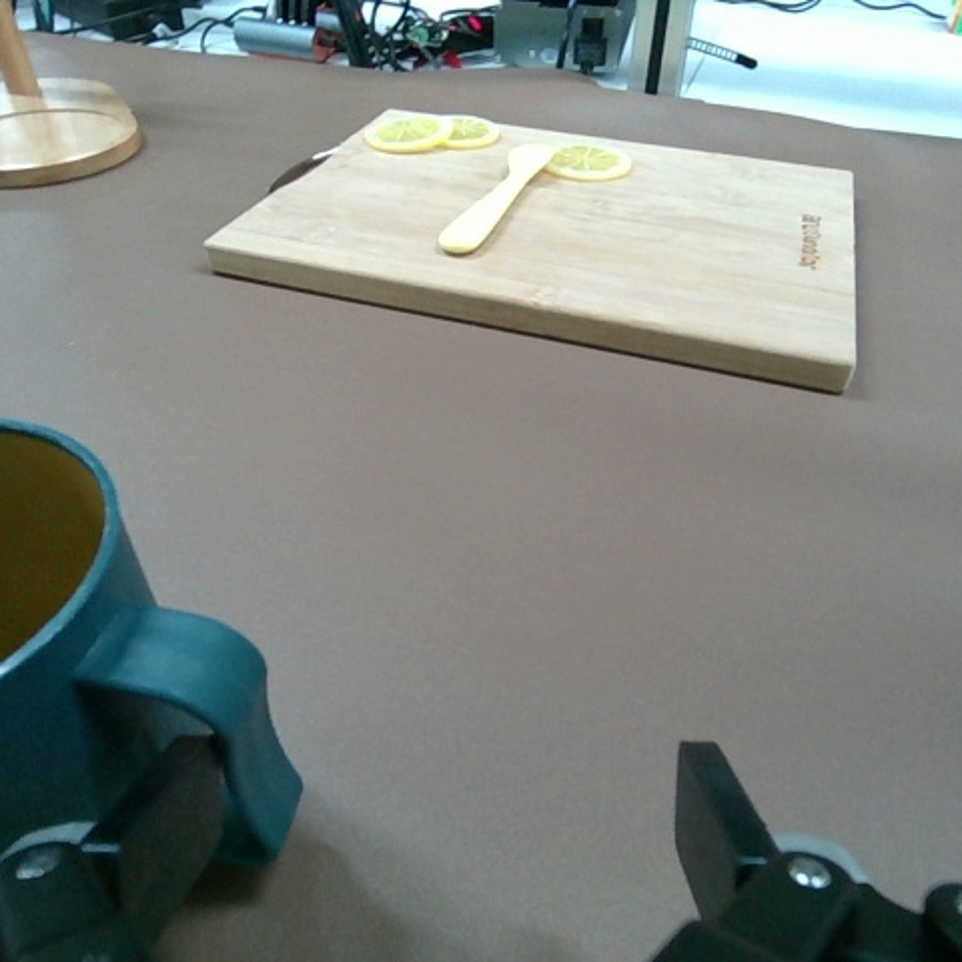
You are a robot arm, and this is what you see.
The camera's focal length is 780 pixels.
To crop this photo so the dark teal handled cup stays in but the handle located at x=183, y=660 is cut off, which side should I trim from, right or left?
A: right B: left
A
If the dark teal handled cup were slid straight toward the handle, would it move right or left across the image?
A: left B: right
B
